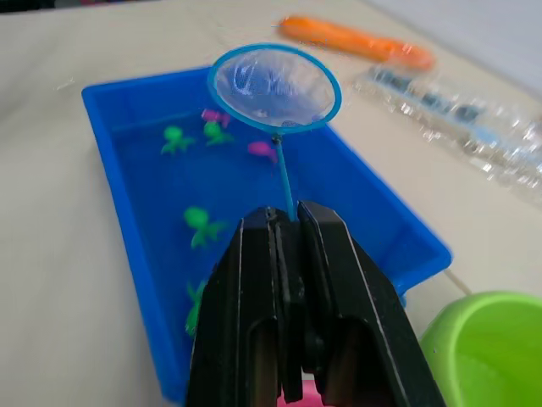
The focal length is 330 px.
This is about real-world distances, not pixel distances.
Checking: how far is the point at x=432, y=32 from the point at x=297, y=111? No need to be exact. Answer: It comes to 63 cm.
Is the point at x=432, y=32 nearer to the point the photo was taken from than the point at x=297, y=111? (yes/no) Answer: No.
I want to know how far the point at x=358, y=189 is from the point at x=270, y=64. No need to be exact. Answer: It's about 13 cm.
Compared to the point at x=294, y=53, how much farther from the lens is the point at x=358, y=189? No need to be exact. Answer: Depth difference is 8 cm.
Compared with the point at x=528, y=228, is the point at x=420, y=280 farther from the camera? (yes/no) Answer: No.
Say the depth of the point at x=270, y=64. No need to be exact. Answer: About 19 cm from the camera.
